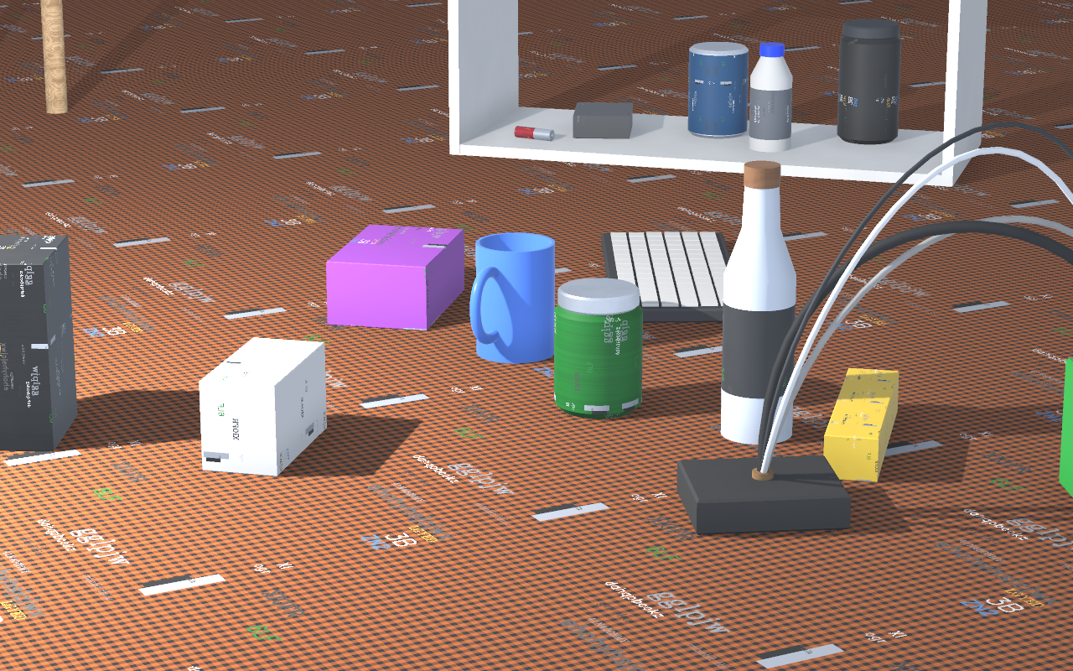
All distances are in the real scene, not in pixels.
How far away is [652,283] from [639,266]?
0.213ft

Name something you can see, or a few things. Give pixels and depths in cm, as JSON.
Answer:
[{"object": "keyboard", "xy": [671, 273], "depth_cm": 266.9}, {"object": "box", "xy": [262, 406], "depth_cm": 211.5}]

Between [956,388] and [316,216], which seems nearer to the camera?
[956,388]

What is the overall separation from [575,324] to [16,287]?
46.6 centimetres

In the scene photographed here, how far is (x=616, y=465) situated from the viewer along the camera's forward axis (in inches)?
84.89

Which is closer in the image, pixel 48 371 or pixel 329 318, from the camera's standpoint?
pixel 48 371

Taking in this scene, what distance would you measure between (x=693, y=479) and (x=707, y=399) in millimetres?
291

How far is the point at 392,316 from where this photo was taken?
2533mm

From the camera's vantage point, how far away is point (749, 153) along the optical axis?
3222 mm

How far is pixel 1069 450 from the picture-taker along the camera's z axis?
208.0 centimetres

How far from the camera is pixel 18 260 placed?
2.157 meters

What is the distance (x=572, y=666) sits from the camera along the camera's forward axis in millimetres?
1765

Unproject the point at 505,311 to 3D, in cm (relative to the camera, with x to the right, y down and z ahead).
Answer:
(-2.9, -2.2, 241.5)

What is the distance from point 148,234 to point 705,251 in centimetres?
61.4

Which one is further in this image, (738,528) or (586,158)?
(586,158)

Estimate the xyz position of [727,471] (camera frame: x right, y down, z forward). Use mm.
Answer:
(148, 105, 2055)

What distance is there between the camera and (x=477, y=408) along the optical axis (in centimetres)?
230.1

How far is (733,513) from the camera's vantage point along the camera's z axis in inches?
78.66
